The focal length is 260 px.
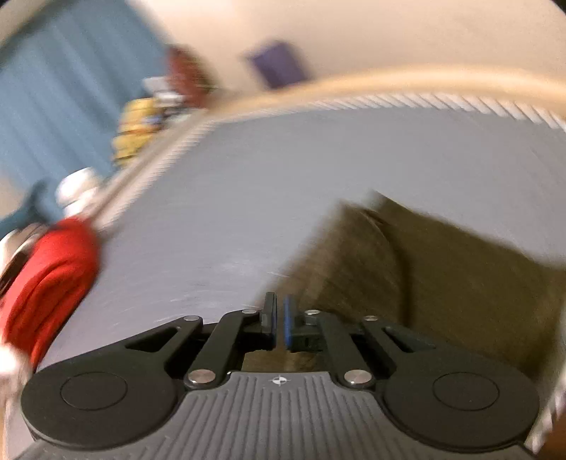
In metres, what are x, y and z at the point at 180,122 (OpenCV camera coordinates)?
(-0.548, -0.612, 1.236)

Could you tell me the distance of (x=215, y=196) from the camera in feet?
1.96

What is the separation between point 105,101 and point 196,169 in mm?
1355

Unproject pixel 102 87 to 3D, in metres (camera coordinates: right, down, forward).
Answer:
(-1.317, -1.092, 1.342)

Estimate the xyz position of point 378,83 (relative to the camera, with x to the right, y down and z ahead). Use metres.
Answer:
(0.199, -0.324, 0.460)

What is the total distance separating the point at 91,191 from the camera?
1129mm

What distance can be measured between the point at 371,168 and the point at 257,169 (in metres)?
0.28

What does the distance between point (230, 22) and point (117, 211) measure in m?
1.19

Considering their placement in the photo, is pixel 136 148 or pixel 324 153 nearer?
pixel 324 153

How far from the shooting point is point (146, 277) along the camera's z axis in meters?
0.54

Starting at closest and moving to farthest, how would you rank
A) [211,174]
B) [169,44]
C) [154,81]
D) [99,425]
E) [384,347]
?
1. [99,425]
2. [384,347]
3. [211,174]
4. [169,44]
5. [154,81]

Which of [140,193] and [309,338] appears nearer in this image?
[309,338]

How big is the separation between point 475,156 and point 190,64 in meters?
1.37

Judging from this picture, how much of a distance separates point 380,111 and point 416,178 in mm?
241

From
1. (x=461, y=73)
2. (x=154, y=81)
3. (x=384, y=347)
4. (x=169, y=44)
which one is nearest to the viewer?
(x=384, y=347)

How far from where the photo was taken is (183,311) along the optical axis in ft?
1.26

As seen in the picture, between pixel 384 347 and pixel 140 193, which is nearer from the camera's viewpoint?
pixel 384 347

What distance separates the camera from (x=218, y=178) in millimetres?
678

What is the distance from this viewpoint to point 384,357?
2.71 inches

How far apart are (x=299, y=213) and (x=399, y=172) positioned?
0.522 feet

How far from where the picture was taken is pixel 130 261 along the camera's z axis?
66.5cm

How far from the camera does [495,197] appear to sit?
222mm

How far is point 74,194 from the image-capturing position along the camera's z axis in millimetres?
1051
